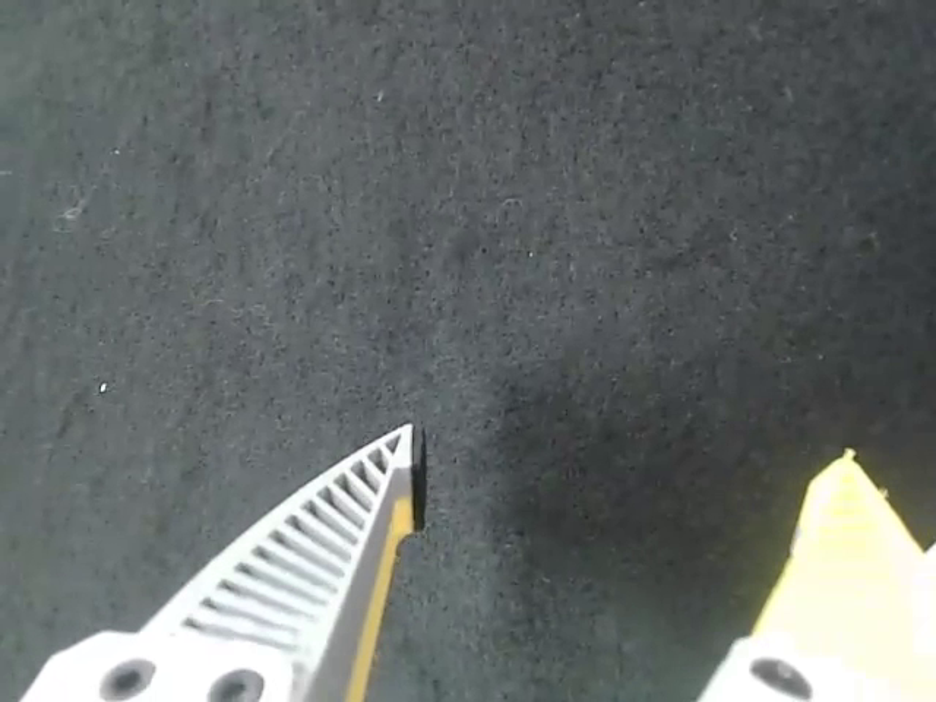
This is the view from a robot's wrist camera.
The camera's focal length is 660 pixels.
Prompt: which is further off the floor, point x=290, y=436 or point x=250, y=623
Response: point x=250, y=623

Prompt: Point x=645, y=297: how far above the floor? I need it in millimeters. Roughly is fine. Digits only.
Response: 0

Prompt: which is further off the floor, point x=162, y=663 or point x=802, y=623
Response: point x=162, y=663

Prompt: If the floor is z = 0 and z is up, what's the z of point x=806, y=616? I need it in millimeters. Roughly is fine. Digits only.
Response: 51

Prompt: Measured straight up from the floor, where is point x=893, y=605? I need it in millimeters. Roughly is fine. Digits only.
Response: 47

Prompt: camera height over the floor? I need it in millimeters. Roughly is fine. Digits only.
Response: 142

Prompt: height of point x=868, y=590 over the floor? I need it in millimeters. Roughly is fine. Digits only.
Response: 46

